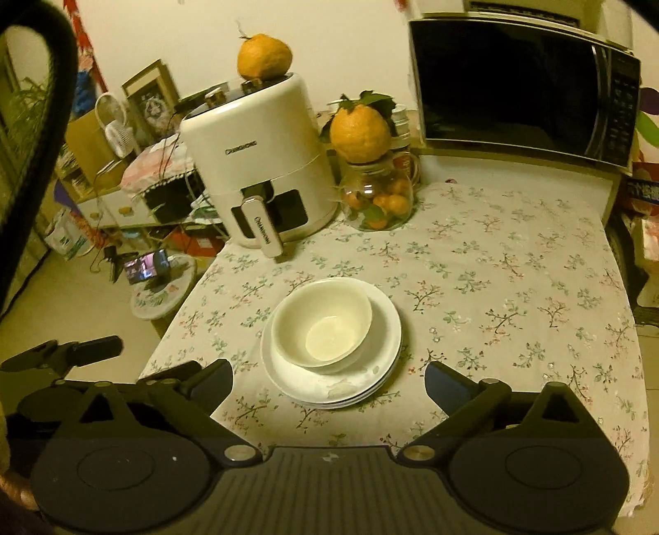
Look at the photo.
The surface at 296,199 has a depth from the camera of 0.517 metres.
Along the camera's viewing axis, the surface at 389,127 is 0.472 metres out.
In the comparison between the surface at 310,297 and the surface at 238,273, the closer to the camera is the surface at 310,297.
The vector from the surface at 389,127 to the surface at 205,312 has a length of 0.463 metres.
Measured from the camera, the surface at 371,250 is 0.520 metres away.
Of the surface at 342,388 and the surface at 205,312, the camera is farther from the surface at 205,312.
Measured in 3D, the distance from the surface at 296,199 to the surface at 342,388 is 0.333 metres.
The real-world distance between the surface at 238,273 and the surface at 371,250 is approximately 0.253 metres.
